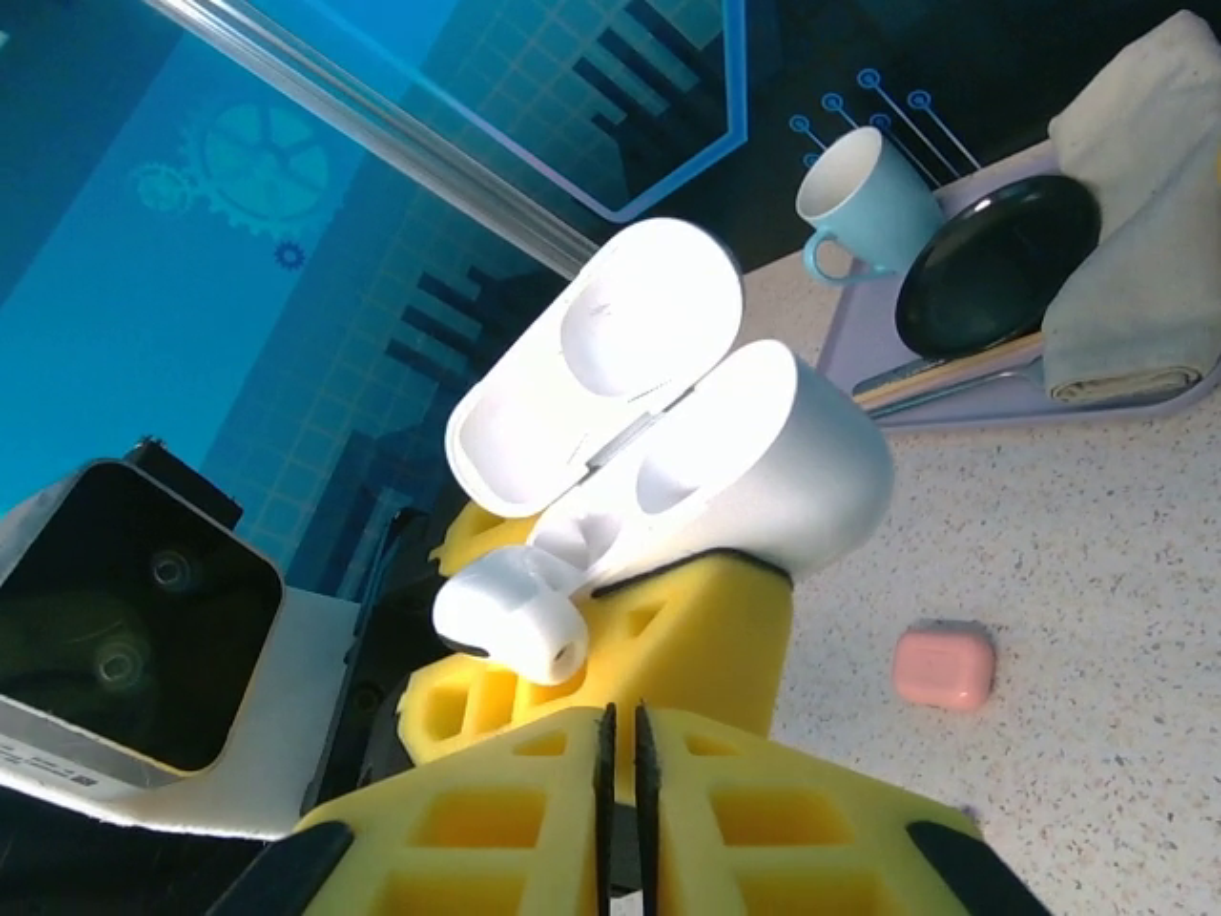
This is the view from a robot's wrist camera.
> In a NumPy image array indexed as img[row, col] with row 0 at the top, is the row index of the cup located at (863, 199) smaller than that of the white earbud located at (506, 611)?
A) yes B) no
A
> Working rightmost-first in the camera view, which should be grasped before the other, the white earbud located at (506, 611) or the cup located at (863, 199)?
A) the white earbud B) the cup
B
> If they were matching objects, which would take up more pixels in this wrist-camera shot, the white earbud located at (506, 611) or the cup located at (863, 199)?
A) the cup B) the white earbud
B
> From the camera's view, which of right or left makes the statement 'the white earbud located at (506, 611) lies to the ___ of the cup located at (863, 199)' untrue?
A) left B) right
B
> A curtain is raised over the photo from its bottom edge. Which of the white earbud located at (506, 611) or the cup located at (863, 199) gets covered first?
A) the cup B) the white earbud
B
